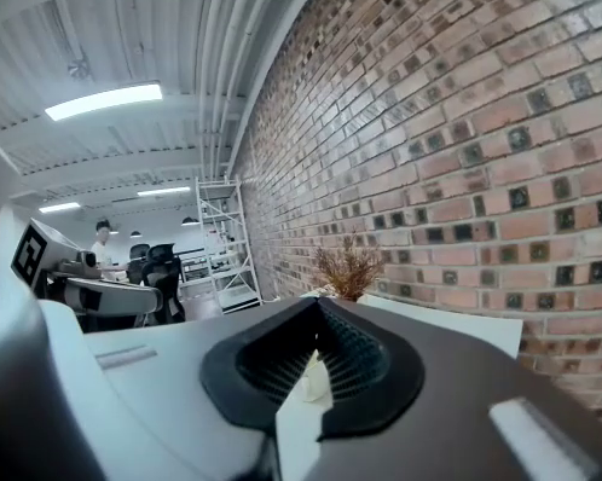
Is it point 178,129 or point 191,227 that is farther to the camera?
point 191,227

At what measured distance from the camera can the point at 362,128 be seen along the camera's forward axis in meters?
0.539

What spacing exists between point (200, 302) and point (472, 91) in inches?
164.68

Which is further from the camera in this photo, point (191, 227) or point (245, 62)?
point (191, 227)

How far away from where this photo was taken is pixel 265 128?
1.343 meters

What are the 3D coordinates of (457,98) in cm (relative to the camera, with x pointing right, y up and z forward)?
(36.4, 31.9, 25.6)

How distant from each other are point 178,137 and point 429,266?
12.445 feet

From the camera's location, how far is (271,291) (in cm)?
213.9

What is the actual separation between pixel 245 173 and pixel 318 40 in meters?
1.780

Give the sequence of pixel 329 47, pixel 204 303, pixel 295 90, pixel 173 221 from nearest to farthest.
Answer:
1. pixel 329 47
2. pixel 295 90
3. pixel 204 303
4. pixel 173 221

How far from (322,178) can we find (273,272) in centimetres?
126.2

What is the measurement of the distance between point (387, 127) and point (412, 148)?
113mm

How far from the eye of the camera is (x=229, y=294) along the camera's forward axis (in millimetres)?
3002

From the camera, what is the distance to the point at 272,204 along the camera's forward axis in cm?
148.1

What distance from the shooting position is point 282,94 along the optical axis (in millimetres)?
975

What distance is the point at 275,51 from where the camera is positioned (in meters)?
0.933

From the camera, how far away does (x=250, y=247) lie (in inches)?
104.96

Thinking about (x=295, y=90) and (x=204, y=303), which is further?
(x=204, y=303)

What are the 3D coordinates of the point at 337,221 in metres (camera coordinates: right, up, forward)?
(0.161, 0.080, 0.786)

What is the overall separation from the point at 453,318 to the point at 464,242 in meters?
0.212

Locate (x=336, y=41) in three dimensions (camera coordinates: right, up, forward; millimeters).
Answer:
(132, 822, 485)

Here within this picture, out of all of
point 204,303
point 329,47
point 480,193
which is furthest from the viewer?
point 204,303

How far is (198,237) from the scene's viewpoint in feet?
16.055
